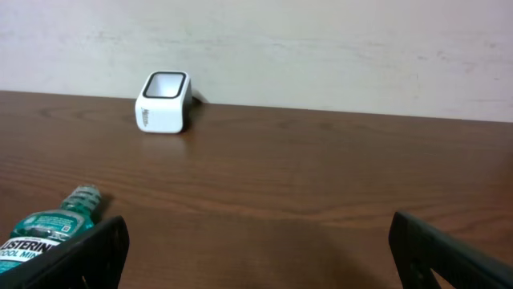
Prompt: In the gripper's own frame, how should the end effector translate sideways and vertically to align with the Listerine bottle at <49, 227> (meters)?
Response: 0.193 m to the left / 0.101 m down

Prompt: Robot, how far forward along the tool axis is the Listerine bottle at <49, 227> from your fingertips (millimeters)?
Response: 114 mm

